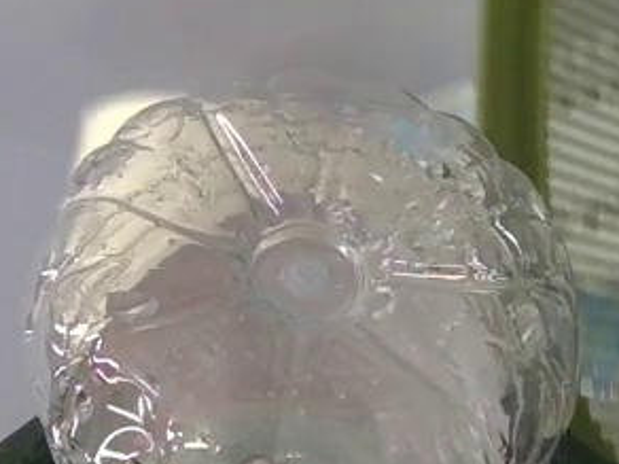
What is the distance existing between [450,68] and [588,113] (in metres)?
0.113

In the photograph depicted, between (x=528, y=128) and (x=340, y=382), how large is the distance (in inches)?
5.89

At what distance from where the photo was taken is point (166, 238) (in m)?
0.110

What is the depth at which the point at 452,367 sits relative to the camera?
0.342 feet

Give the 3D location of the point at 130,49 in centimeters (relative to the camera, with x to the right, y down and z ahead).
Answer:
(-13.1, -13.3, 69.0)

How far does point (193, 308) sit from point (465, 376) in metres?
0.032

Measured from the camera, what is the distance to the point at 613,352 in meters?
0.540

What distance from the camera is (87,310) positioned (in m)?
0.106

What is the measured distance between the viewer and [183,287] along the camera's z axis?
10.7 cm

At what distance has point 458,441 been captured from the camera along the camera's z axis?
0.101m

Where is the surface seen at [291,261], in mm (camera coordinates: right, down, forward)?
(-2, 4, 107)

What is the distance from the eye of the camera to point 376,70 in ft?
2.242

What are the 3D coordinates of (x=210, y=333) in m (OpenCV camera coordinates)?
(-0.011, 0.012, 0.104)

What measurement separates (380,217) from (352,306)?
1.3 cm

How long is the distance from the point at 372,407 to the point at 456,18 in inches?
20.18

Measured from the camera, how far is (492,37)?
237 mm

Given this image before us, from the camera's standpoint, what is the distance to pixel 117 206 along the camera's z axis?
0.113 m
